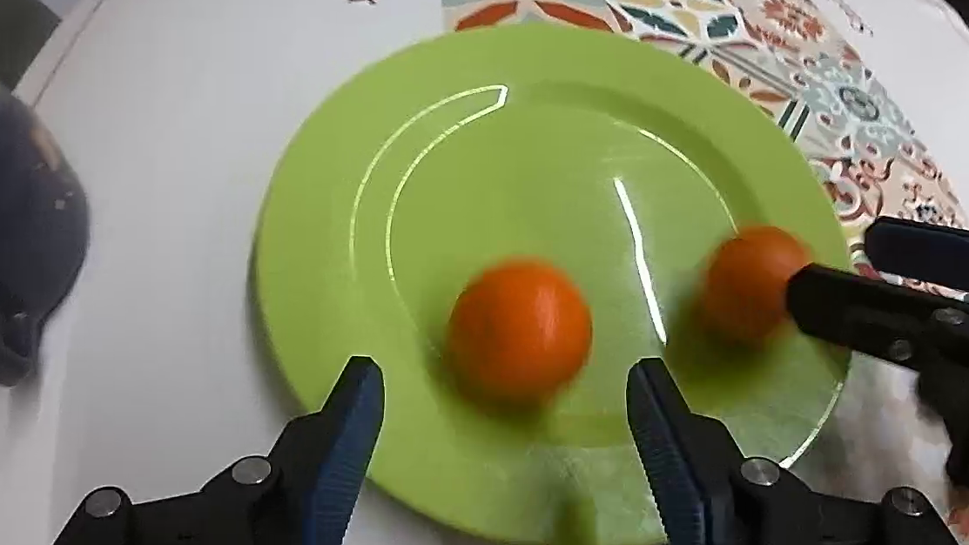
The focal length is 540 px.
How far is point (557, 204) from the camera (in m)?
0.202
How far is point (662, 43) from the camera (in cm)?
28.1
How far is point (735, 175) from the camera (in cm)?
21.1
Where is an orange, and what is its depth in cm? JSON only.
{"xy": [518, 326], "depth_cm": 13.7}
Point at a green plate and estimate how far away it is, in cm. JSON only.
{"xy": [595, 154], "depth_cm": 21.8}
